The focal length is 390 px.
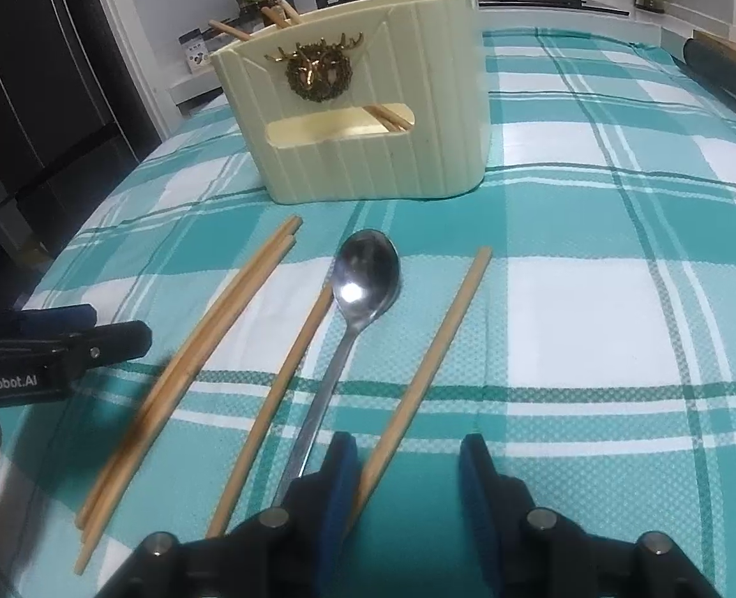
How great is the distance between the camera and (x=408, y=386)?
153 millimetres

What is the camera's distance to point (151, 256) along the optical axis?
0.290 meters

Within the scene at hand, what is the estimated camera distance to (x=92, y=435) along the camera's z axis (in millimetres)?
178

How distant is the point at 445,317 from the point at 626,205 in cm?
14.1

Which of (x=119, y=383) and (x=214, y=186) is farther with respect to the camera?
(x=214, y=186)

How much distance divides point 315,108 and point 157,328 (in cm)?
16.3

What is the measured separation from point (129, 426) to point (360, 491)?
0.136 m

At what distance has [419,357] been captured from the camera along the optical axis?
161mm

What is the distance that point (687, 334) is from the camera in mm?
132

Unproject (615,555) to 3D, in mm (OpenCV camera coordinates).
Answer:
(50, 52, 56)

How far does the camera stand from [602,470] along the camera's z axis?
0.109m

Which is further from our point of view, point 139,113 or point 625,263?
point 139,113

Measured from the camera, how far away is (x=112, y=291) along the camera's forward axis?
27.6cm

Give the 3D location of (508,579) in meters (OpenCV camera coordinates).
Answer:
(0.025, 0.052, 0.056)

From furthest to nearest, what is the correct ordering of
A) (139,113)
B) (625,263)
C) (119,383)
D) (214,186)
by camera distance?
(139,113)
(214,186)
(119,383)
(625,263)

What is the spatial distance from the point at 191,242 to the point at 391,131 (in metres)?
0.173

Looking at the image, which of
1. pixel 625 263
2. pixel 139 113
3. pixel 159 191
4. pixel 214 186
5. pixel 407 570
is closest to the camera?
pixel 407 570

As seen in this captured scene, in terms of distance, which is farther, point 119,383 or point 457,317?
point 119,383

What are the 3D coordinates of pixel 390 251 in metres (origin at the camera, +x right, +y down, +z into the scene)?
(0.010, -0.022, 0.182)

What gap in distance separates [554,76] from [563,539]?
0.479m

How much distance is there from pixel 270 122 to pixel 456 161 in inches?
4.63

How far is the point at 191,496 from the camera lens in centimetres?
14.0

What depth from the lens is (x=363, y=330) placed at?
0.585ft
